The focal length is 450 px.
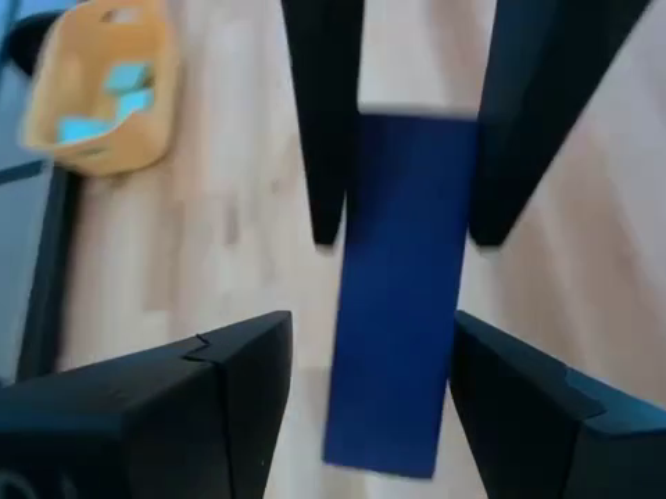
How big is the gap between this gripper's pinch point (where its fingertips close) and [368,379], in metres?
0.019

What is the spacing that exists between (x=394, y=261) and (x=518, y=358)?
0.092 ft

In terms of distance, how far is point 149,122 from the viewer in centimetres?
35.3

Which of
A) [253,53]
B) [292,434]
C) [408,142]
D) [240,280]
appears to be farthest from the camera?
[253,53]

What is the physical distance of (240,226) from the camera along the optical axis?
338mm

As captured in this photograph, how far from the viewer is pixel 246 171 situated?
35.7 cm

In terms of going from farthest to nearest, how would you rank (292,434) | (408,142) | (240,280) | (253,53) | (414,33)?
(253,53) > (414,33) > (240,280) > (292,434) > (408,142)

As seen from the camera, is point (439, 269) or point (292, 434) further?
point (292, 434)

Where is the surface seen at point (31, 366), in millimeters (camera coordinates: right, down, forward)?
(-222, 86, 322)

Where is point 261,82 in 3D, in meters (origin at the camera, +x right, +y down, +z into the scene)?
(-0.062, -0.144, 0.388)

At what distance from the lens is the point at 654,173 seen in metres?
0.277

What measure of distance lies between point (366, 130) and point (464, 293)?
0.214 m

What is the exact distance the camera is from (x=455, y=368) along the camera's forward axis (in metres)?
0.095

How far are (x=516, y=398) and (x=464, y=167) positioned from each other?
42mm

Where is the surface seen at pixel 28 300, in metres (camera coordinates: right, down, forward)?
(-0.238, 0.040, 0.343)

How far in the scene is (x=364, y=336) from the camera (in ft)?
0.296

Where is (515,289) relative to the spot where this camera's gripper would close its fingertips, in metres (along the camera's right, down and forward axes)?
(0.102, 0.004, 0.163)

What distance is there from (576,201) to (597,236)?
2.5 centimetres

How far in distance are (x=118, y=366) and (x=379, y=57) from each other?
355 millimetres

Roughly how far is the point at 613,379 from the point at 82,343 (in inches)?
13.92

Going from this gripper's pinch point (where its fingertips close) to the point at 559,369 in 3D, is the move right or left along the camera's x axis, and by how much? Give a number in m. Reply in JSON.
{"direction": "right", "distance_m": 0.029}

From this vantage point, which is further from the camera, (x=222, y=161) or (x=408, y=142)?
(x=222, y=161)

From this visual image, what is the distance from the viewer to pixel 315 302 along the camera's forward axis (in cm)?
30.1

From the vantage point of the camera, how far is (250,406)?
0.071 m

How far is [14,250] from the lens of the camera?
5.016 ft

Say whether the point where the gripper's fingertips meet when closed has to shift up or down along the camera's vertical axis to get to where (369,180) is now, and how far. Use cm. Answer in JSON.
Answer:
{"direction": "up", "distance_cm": 3.3}

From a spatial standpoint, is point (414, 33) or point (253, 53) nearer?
point (414, 33)
